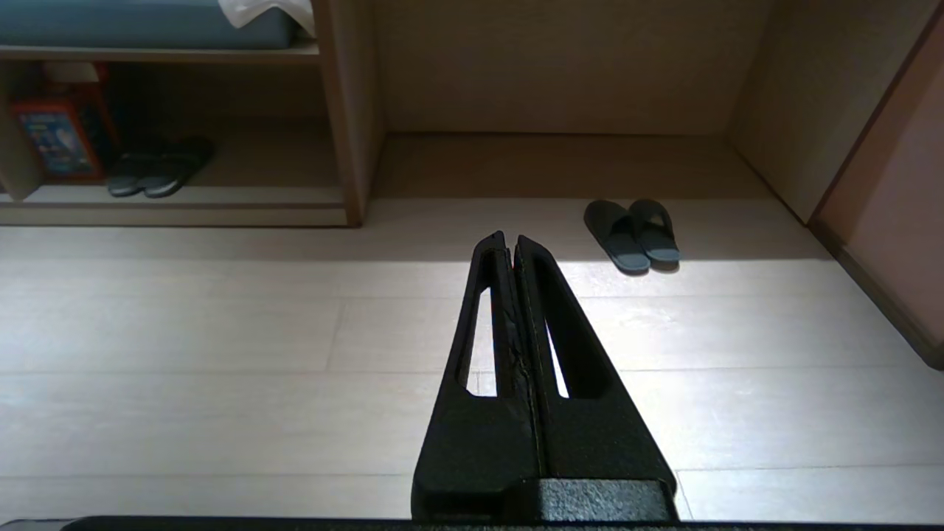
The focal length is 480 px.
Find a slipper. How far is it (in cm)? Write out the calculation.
Pixel: (608, 220)
Edges: (602, 248), (633, 226)
Span in the image = sqrt((633 - 602)^2 + (248 - 226)^2) = 38 px
Real span ≈ 9.9 cm
Depth = focal length * real span / span in the image = 480 * 9.9 / 38 = 125.1 cm
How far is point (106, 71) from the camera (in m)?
1.240
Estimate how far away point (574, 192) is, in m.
1.372
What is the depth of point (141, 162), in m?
1.225
